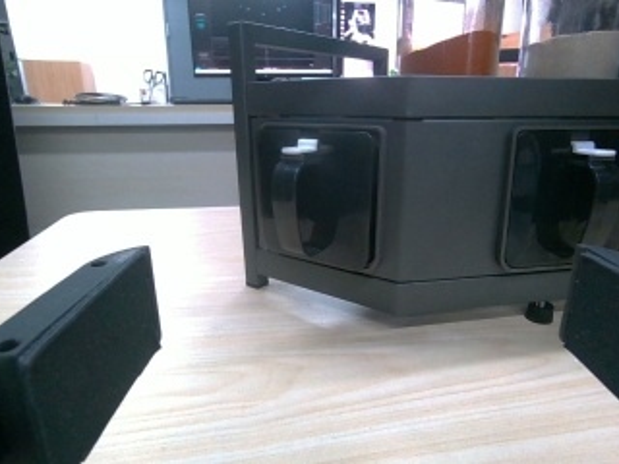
<question>Which of these is closer to the viewer: the surface at (451, 372) or the surface at (527, 246)?</question>
<answer>the surface at (451, 372)</answer>
<question>How far does the surface at (161, 126) lie from the point of view of this shot in millimeters? Roughly is fine.</question>
<answer>approximately 1505 mm</answer>
<question>The grey rack @ (447, 194) closer than 300 mm to the lens? Write 1 for yes and 0 for no.</question>
<answer>1</answer>
<question>closer one? the surface at (155, 116) / the surface at (66, 263)</question>
<answer>the surface at (66, 263)</answer>
<question>Looking at this photo, would you say the surface at (552, 215) is nearer to the camera than the surface at (39, 173)? Write 1 for yes and 0 for no.</question>
<answer>1</answer>
